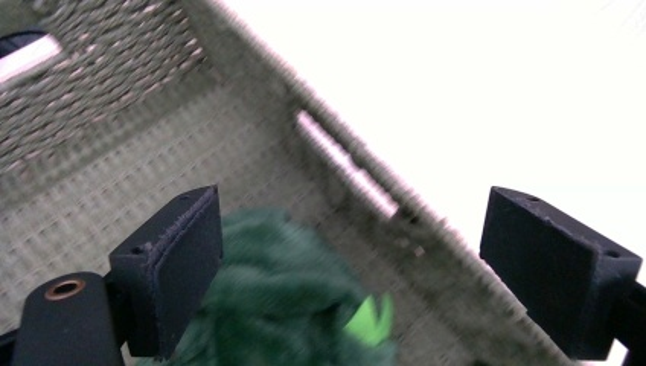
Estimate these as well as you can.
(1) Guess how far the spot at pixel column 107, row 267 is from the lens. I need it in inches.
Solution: Around 9.5 inches.
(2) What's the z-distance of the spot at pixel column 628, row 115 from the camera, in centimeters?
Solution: Looks like 29.5 centimeters.
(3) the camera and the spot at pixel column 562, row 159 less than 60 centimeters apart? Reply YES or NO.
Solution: YES
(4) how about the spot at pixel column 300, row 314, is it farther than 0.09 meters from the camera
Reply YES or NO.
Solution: YES
